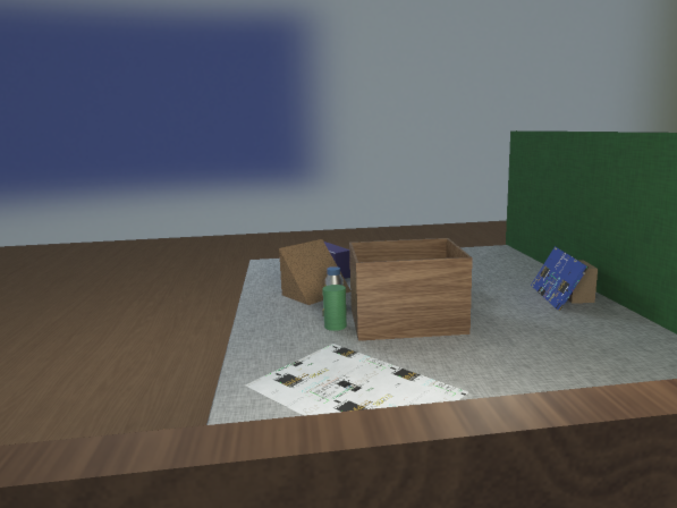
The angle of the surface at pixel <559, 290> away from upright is 29°.
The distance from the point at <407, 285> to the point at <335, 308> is 16 cm.
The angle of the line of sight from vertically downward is 76°.
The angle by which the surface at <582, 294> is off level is 90°.
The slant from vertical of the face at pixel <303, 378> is 90°.
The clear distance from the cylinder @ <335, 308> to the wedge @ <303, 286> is 13 cm.
